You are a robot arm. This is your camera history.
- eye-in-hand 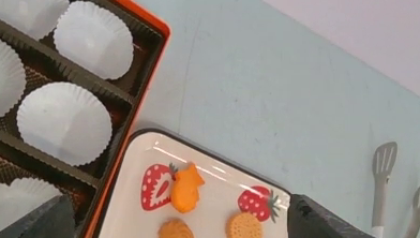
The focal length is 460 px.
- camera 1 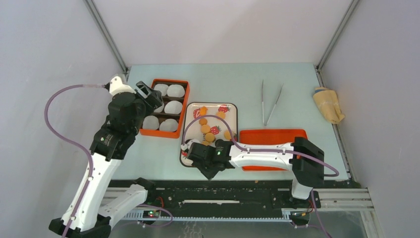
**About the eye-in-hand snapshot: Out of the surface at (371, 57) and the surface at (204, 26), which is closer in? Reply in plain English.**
The surface at (204, 26), I think.

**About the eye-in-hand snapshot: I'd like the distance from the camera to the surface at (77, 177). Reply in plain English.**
That's 43.5 centimetres.

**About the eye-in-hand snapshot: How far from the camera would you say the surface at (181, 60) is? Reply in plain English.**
About 61.5 centimetres from the camera.

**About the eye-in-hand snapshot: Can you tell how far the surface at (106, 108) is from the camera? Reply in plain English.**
I'd say 50.9 centimetres.

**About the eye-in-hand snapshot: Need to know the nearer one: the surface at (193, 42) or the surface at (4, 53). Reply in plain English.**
The surface at (4, 53) is closer.

